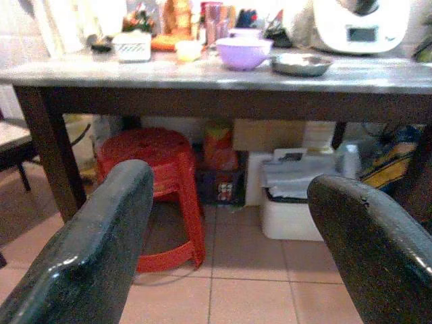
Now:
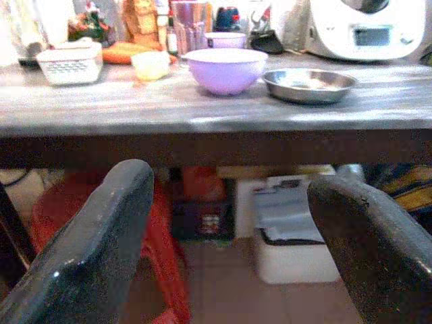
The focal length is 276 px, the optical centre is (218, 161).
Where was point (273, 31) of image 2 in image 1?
[284, 29]
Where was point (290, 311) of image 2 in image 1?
[287, 259]
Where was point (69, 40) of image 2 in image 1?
[123, 32]
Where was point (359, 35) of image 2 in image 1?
[352, 33]
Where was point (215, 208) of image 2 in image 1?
[229, 177]
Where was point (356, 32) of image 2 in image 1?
[349, 30]
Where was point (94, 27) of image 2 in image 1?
[143, 22]
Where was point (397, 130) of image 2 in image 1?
[357, 93]
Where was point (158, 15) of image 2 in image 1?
[191, 14]
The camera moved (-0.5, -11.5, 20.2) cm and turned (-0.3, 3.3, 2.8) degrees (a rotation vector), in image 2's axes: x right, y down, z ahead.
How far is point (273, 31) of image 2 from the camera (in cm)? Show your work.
Match in image 1: (284, 29)
Lens distortion: small
With the camera's turn undone = (284, 29) rotated by (0.3, -3.3, -2.8) degrees = (261, 26)
Disparity in x = 261 - 273 = -12 px
Pixels from centre = 261 - 218 = 43 px
Depth = (focal length * move right - pixels from centre * move ahead) / disparity = (276 * (-0.5) - 43 * 20.2) / (-12) = (-138 - 868.6) / (-12) = -1006.6 / (-12) = 83.9 cm
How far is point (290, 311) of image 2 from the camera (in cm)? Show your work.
Match in image 1: (287, 259)
Lens distortion: small
With the camera's turn undone = (287, 259) rotated by (0.3, -3.3, -2.8) degrees = (275, 253)
Disparity in y = 253 - 311 = -58 px
Pixels from centre = 253 - 161 = 92 px
Depth = (focal length * move down - pixels from centre * move ahead) / disparity = (276 * (-11.5) - 92 * 20.2) / (-58) = (-3174 - 1858.4) / (-58) = -5032.4 / (-58) = 86.8 cm
